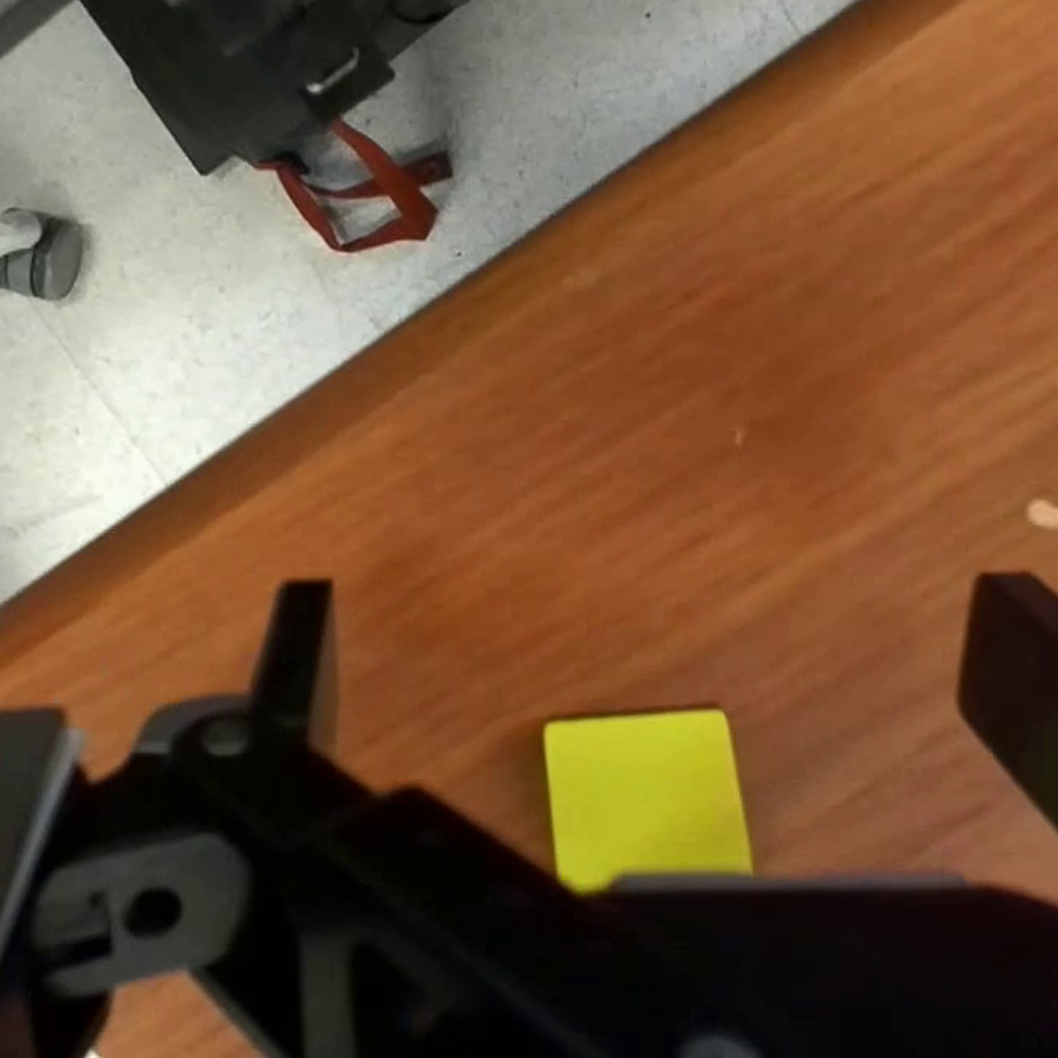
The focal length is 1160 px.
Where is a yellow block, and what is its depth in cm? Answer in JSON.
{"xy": [646, 797], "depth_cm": 18.6}
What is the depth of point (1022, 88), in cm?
16.2
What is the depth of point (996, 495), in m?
0.176
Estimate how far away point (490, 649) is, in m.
0.187
